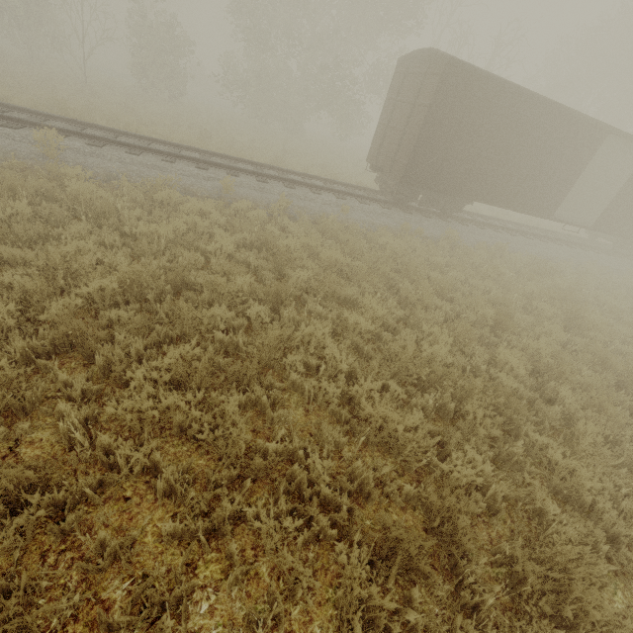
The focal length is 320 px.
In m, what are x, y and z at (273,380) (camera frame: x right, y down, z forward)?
(-0.60, 0.90, 4.45)

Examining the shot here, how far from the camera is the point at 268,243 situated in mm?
7695

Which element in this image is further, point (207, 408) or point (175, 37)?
point (175, 37)

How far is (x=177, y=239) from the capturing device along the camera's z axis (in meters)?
6.85

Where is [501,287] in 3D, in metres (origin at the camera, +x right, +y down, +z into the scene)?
(5.97, -0.94, 10.19)

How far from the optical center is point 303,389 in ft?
14.9

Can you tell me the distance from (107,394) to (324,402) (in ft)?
8.93

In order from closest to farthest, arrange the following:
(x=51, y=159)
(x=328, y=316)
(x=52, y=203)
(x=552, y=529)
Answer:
(x=552, y=529) < (x=328, y=316) < (x=52, y=203) < (x=51, y=159)

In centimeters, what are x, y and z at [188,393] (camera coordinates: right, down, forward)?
(-150, 90, 370)

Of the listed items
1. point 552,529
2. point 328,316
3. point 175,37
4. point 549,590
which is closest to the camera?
point 549,590

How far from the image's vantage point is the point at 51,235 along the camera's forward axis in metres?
6.00

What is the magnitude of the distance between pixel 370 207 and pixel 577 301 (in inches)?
305

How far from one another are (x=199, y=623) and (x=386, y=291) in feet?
21.4

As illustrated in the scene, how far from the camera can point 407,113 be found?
11.2 meters

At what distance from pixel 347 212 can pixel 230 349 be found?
7.87 m

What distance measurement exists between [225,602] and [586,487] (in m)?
4.30

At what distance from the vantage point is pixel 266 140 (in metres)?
19.9

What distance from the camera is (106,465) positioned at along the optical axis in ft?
10.3

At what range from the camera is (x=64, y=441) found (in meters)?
3.18

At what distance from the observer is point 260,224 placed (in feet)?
27.9

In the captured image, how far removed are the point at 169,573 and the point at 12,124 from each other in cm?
1211

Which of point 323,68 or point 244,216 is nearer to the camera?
point 244,216

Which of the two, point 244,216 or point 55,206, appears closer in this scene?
point 55,206
